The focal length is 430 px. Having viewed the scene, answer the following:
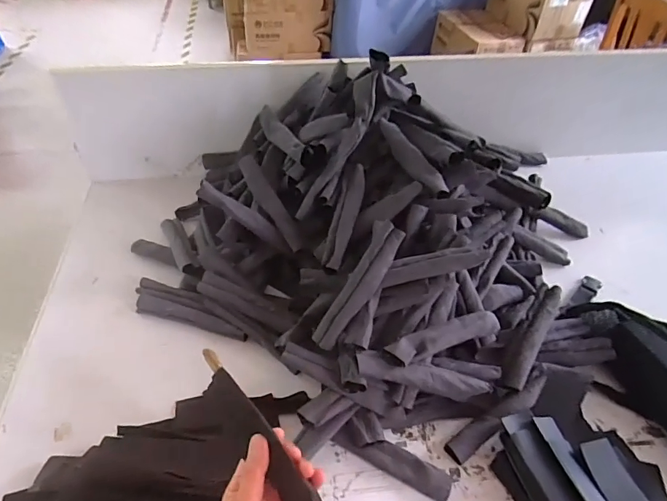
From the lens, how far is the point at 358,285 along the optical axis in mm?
570

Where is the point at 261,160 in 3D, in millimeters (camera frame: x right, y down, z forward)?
(-125, -154, 733)

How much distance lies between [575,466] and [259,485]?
1.277ft

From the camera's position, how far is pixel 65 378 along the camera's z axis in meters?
0.600

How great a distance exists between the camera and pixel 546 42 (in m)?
2.309

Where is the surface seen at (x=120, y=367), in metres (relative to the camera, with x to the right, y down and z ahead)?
(-0.322, 0.175, 0.627)

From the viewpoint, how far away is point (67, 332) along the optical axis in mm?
658

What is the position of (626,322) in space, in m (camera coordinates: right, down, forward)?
(0.438, 0.108, 0.676)

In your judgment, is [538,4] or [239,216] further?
[538,4]

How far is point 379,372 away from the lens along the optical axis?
545 millimetres

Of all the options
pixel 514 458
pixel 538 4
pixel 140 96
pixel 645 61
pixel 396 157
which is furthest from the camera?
pixel 538 4

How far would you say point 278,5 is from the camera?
8.452 ft

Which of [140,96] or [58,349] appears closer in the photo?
[58,349]

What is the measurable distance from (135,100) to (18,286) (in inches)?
50.88

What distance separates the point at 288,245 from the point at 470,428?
357 millimetres

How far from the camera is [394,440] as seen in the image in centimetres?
57.6

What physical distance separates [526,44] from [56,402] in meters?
2.642

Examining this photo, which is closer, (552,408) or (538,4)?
(552,408)

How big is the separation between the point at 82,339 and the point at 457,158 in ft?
2.100

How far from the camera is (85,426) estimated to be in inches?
21.69

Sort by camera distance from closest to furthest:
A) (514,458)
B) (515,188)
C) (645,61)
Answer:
(514,458)
(515,188)
(645,61)

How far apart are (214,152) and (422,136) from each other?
1.520 feet

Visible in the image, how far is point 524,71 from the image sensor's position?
2074 mm
